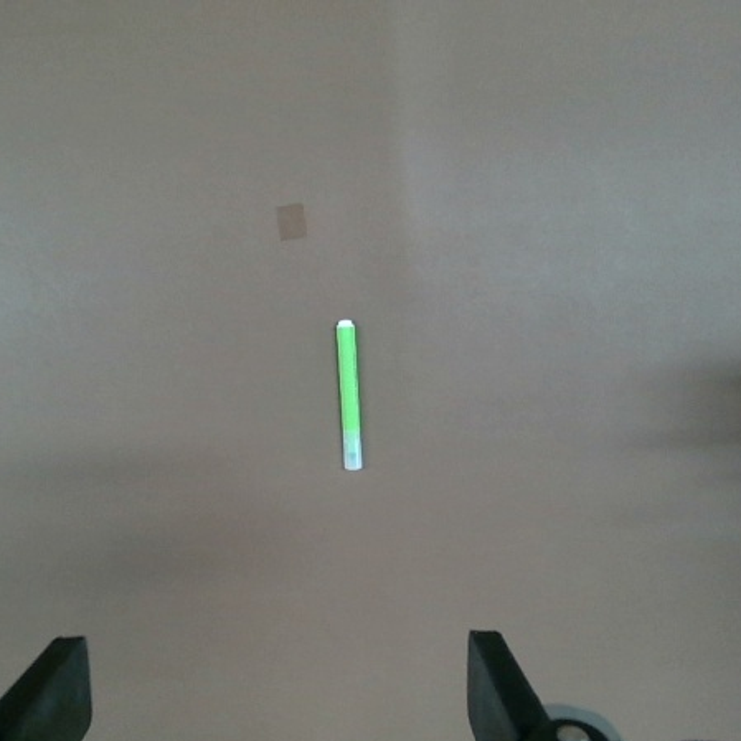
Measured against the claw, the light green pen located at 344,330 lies right.
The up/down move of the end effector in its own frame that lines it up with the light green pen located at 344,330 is 9 centimetres up.
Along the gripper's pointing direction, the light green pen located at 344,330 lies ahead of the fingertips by 40 centimetres.
